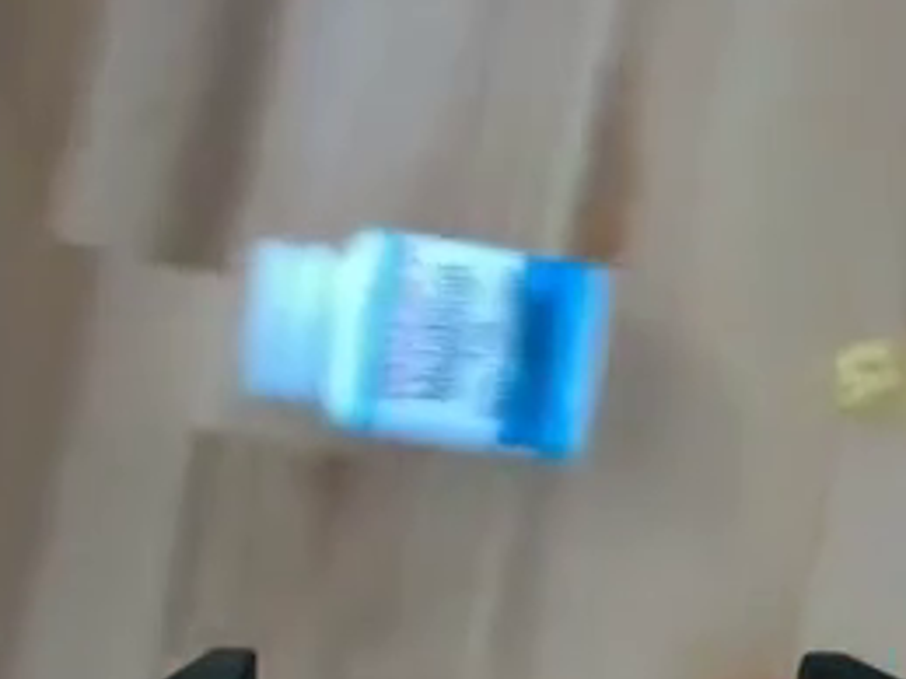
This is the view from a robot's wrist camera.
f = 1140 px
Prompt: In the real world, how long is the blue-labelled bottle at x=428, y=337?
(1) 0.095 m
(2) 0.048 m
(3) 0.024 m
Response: (1)

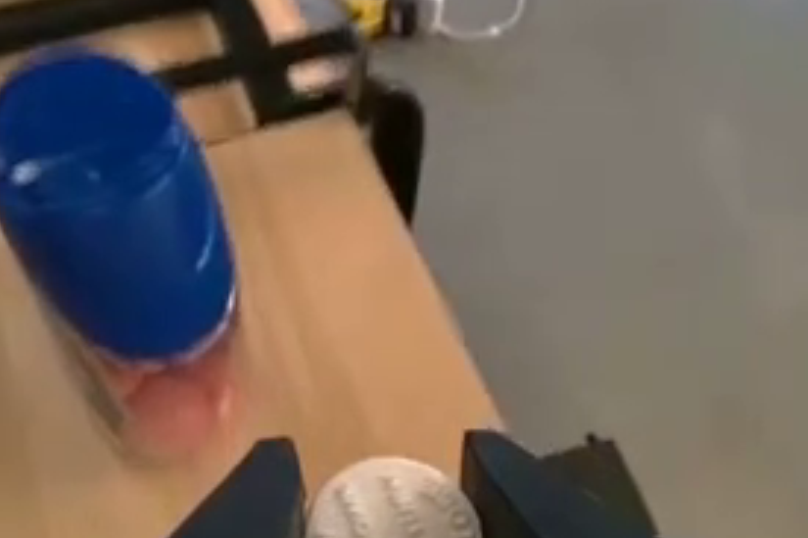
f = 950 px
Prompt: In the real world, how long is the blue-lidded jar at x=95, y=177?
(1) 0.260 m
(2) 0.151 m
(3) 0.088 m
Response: (3)

